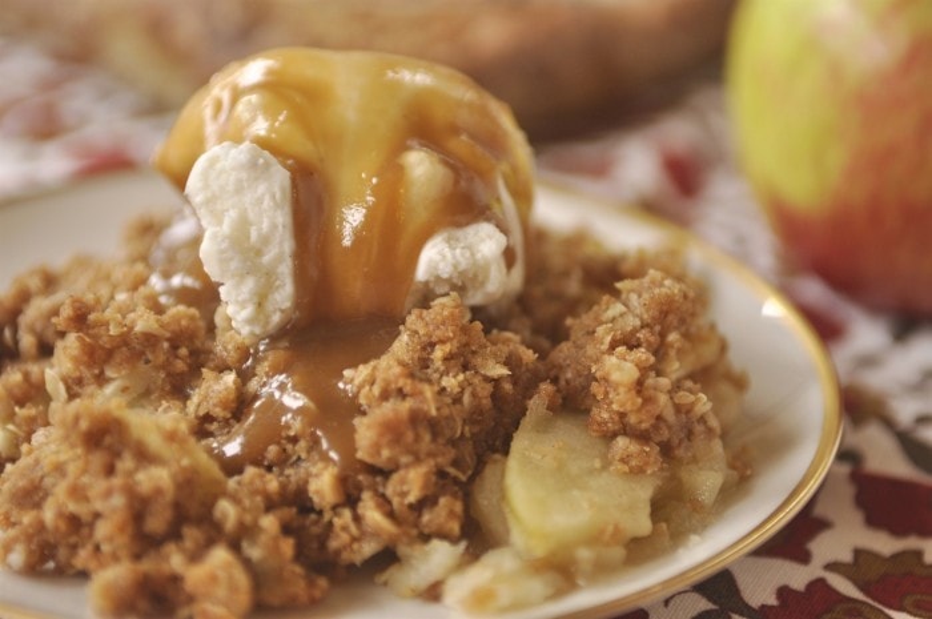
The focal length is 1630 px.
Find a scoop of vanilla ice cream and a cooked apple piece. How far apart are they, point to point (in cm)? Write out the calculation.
Scoop of vanilla ice cream: pixel (268, 238), depth ≈ 24.2 cm
Cooked apple piece: pixel (570, 490), depth ≈ 22.8 cm
Gap across the image ≈ 5.7 cm
Depth gap = 24.2 - 22.8 = 1.4 cm
Total distance = sqrt(gap across the image^2 + depth gap^2) = sqrt(5.7^2 + 1.4^2) = 5.9 cm
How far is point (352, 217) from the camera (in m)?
0.243
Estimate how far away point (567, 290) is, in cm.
27.1
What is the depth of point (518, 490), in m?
0.226
